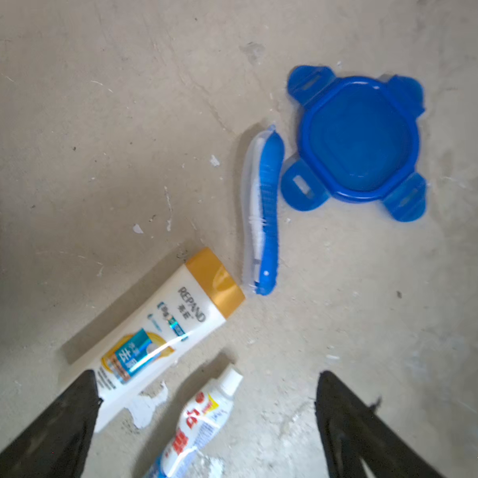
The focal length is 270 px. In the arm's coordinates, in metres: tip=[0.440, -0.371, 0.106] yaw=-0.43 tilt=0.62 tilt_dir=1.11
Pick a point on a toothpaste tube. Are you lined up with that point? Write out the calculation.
Toothpaste tube: pixel (198, 426)
Going straight down, the gripper lands at: (204, 343)
Offset right in the picture ≈ -0.003 m
Offset up in the picture ≈ -0.048 m
Picture right, in the arm's axes = (cos(yaw), sin(yaw)) = (cos(-0.43), sin(-0.43)) = (0.909, -0.417)
Picture up, in the arm's axes = (-sin(yaw), cos(yaw)) = (0.417, 0.909)
Move = offset right × picture right + offset up × picture up = -0.003 × (0.909, -0.417) + (-0.048) × (0.417, 0.909) = (-0.023, -0.042) m
Goal = tip + move = (0.440, -0.371) + (-0.023, -0.042) = (0.417, -0.413) m
Distance to move = √((-0.023)² + (-0.042)²) = 0.048 m
Lined up (within 0.02 m)? 0.048 ≥ 0.02, so no
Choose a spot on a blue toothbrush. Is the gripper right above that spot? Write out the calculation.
Blue toothbrush: pixel (265, 210)
Going straight down, the gripper lands at: (204, 343)
Offset right in the picture ≈ 0.041 m
Offset up in the picture ≈ 0.078 m
Picture right, in the arm's axes = (cos(yaw), sin(yaw)) = (cos(-0.43), sin(-0.43)) = (0.909, -0.417)
Picture up, in the arm's axes = (-sin(yaw), cos(yaw)) = (0.417, 0.909)
Move = offset right × picture right + offset up × picture up = 0.041 × (0.909, -0.417) + 0.078 × (0.417, 0.909) = (0.070, 0.054) m
Goal = tip + move = (0.440, -0.371) + (0.070, 0.054) = (0.510, -0.317) m
Distance to move = √(0.070² + 0.054²) = 0.088 m
Lined up (within 0.02 m)? 0.088 ≥ 0.02, so no
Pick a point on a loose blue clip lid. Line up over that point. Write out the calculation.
Loose blue clip lid: pixel (359, 136)
Going straight down, the gripper lands at: (204, 343)
Offset right in the picture ≈ 0.112 m
Offset up in the picture ≈ 0.130 m
Picture right, in the arm's axes = (cos(yaw), sin(yaw)) = (cos(-0.43), sin(-0.43)) = (0.909, -0.417)
Picture up, in the arm's axes = (-sin(yaw), cos(yaw)) = (0.417, 0.909)
Move = offset right × picture right + offset up × picture up = 0.112 × (0.909, -0.417) + 0.130 × (0.417, 0.909) = (0.156, 0.071) m
Goal = tip + move = (0.440, -0.371) + (0.156, 0.071) = (0.596, -0.300) m
Distance to move = √(0.156² + 0.071²) = 0.171 m
Already lined up (within 0.02 m)? 0.171 ≥ 0.02, so no
